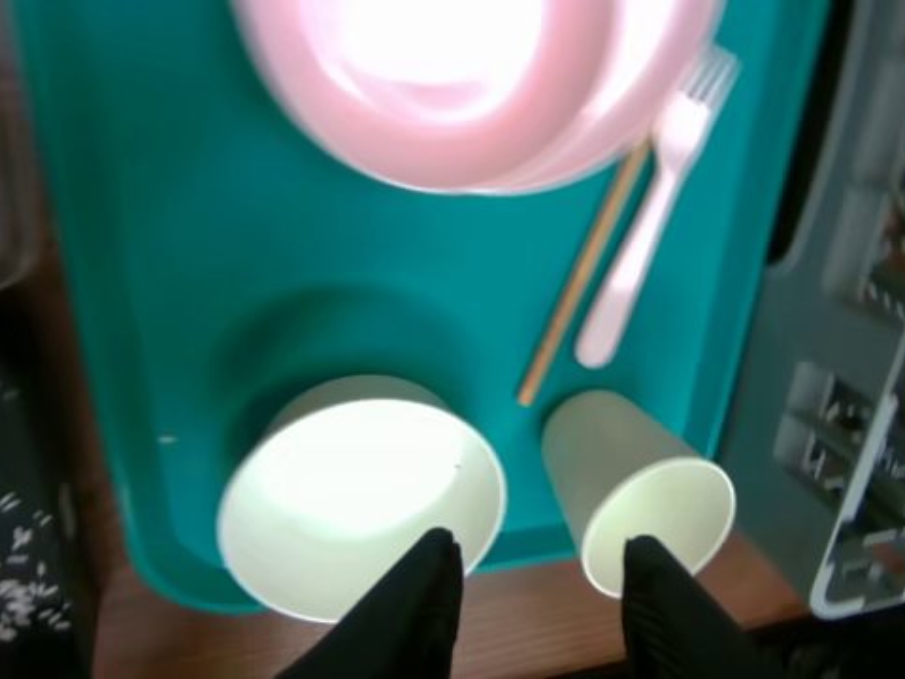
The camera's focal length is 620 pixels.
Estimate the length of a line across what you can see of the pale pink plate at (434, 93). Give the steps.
True size ~ 10.7 cm
Opposite edges: (276, 95), (591, 95)
Apparent size = 591 - 276 = 315 px
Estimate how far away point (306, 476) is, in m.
0.29
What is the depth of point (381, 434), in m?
0.30
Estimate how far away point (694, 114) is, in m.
0.28
